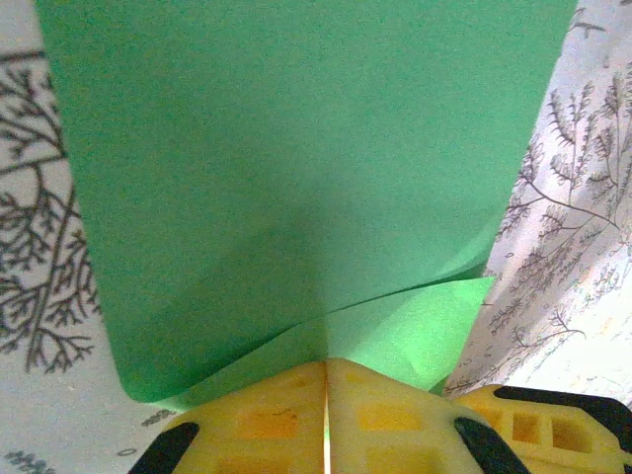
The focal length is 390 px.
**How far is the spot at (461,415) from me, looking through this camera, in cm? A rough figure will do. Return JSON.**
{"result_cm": 6}

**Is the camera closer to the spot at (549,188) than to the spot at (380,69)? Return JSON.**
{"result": false}

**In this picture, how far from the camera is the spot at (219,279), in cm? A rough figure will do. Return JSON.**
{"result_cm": 7}

